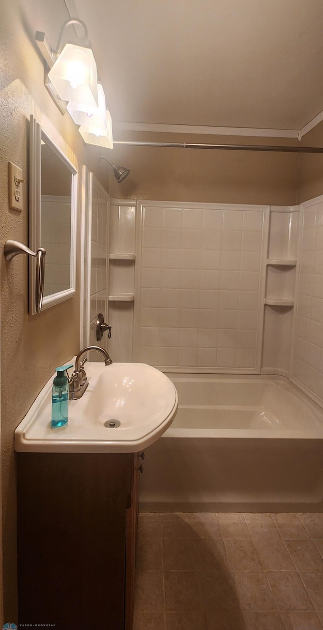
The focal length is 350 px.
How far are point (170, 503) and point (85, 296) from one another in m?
1.18

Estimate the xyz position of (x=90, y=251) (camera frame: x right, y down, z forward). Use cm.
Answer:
(-37, -34, 185)

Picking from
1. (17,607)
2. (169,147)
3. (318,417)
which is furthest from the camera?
(169,147)

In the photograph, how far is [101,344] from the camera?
2372 mm

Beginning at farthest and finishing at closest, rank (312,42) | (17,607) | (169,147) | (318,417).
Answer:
(169,147)
(318,417)
(312,42)
(17,607)

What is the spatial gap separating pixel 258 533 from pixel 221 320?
1.40 metres

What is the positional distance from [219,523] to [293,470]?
0.48 metres

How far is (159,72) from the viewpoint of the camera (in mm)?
1828

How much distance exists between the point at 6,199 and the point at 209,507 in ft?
5.84

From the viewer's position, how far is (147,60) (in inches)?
68.3

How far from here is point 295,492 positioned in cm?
189

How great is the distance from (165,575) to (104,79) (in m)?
2.46

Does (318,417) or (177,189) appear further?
(177,189)

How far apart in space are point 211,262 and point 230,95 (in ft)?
3.46

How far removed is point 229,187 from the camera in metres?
2.56

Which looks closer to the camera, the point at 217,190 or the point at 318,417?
the point at 318,417

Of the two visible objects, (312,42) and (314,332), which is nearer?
(312,42)

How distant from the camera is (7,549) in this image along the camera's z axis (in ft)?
2.99

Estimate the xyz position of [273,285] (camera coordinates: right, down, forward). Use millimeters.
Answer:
(852, -227, 2670)

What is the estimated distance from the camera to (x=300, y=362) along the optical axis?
8.14 ft

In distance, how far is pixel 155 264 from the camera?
260 cm

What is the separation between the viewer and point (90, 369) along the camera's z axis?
60.1 inches

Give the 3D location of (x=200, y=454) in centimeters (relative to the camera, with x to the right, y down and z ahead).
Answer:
(20, 73, 182)
